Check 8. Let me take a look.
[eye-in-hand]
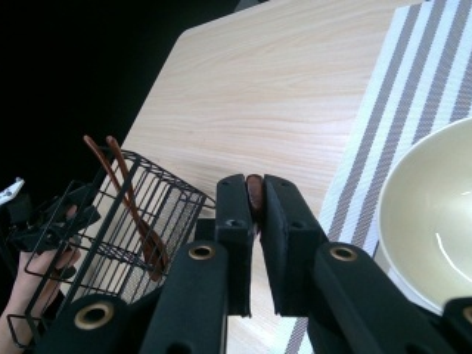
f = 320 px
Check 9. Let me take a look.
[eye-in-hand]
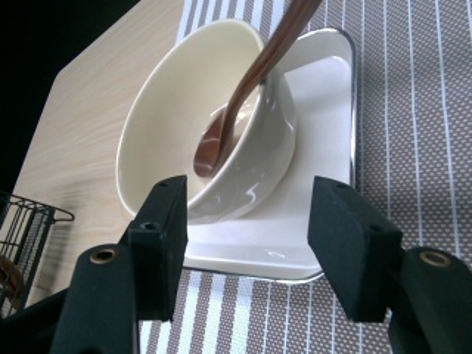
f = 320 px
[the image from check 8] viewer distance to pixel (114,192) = 23.9 in
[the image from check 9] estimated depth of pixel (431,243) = 5.6 in
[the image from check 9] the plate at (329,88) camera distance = 7.9 in
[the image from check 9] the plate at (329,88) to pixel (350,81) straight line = 0.5 in
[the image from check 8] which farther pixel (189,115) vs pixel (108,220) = pixel (189,115)
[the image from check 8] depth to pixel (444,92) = 11.3 in
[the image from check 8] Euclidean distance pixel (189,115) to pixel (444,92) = 14.6 in
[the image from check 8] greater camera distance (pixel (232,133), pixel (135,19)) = pixel (135,19)
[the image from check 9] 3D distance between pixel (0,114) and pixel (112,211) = 40.4 in
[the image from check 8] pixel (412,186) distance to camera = 8.6 in
